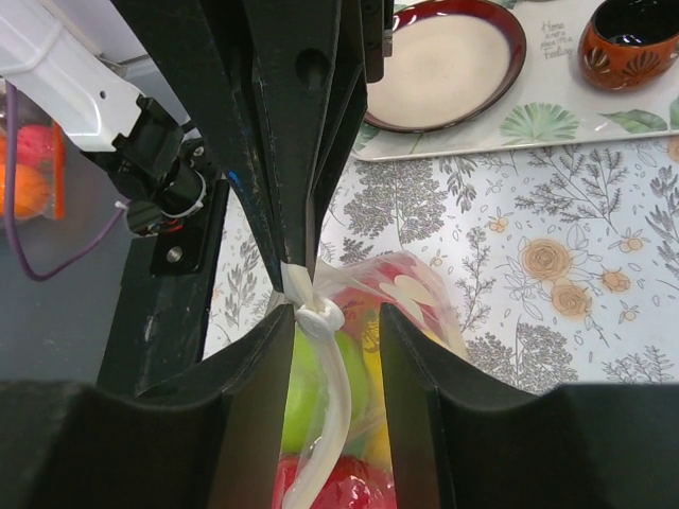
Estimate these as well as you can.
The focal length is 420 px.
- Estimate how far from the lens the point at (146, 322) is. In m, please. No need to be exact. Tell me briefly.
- Approximately 0.47 metres.
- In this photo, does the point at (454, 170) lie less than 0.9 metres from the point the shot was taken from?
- Yep.
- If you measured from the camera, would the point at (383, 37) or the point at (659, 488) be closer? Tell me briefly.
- The point at (659, 488) sits closer.
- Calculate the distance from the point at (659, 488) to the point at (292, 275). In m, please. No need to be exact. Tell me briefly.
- The distance is about 0.11 metres.
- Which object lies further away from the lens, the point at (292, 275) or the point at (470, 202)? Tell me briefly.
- That's the point at (470, 202).
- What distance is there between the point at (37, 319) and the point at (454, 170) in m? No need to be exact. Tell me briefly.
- I'd say 0.54 metres.
